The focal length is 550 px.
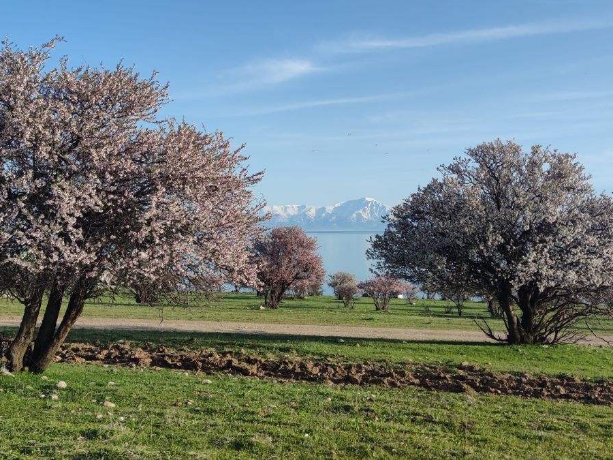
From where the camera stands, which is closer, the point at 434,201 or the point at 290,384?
the point at 290,384

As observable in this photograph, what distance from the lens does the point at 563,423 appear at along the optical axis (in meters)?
10.0

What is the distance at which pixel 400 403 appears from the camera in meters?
11.4

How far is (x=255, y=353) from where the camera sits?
1928 centimetres

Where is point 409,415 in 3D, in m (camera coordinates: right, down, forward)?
(1.87, 3.39, 10.07)

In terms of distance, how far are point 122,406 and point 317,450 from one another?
13.4 ft

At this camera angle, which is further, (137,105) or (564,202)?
(564,202)

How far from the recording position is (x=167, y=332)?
81.5 ft

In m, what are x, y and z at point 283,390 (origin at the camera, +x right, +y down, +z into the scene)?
(-0.53, 3.64, 12.52)

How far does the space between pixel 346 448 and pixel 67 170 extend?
791cm

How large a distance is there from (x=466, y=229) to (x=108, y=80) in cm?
1501

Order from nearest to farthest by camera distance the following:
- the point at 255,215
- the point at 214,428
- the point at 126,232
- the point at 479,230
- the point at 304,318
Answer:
the point at 214,428, the point at 126,232, the point at 255,215, the point at 479,230, the point at 304,318

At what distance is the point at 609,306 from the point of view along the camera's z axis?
25280 mm

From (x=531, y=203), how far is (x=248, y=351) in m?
12.7

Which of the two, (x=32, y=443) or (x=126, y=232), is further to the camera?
(x=126, y=232)

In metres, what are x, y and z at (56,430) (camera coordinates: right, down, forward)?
(-3.50, 2.81, 7.81)

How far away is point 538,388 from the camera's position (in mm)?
14380

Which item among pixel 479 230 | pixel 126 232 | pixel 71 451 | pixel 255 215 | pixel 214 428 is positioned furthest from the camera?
pixel 479 230

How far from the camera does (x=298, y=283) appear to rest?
52110mm

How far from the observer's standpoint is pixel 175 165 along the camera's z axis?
12.2 meters

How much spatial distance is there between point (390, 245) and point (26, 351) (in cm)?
1608

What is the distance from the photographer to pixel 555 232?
72.8 ft

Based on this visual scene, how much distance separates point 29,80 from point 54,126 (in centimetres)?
122
